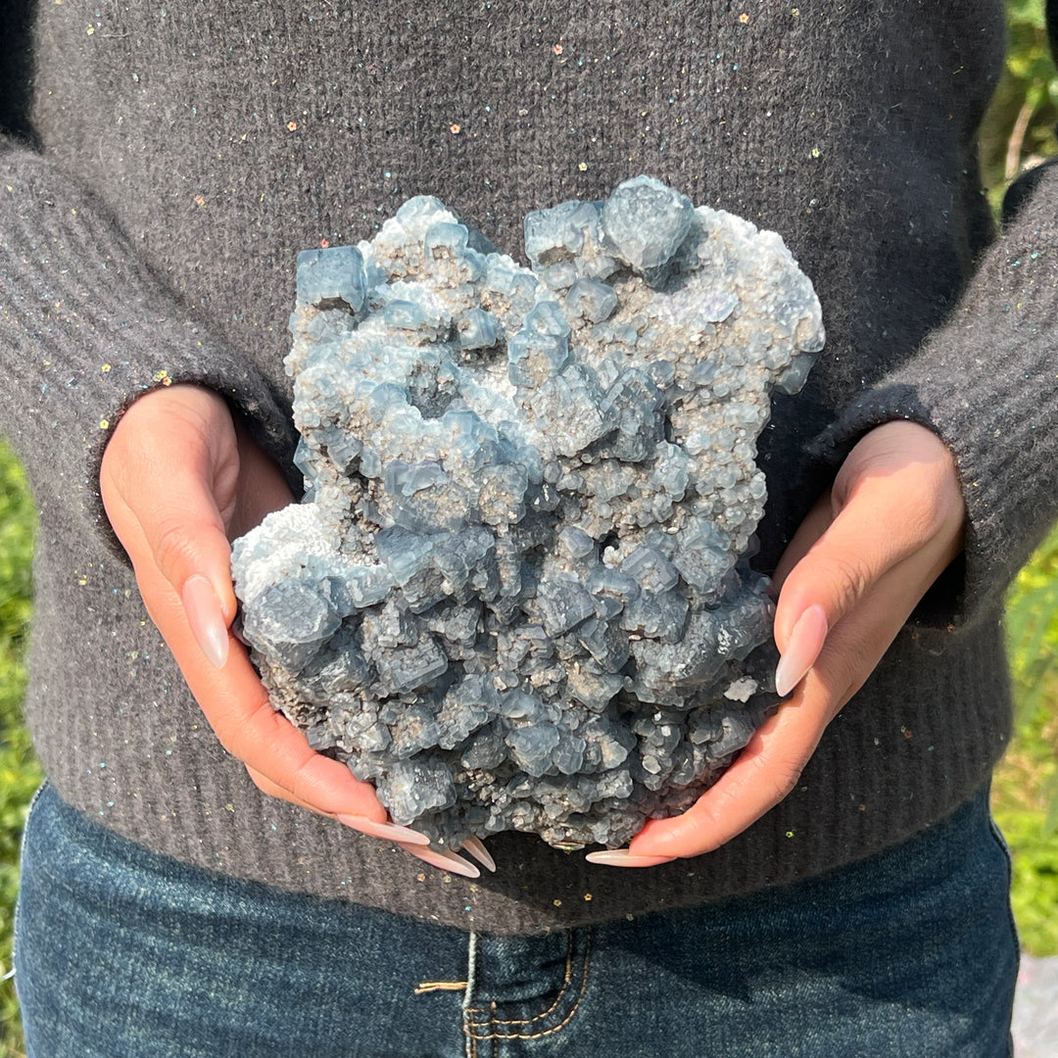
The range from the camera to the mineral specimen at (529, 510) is 48.8 cm.
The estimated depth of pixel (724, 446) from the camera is 48.7 cm.
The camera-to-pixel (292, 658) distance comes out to 47.6 cm.
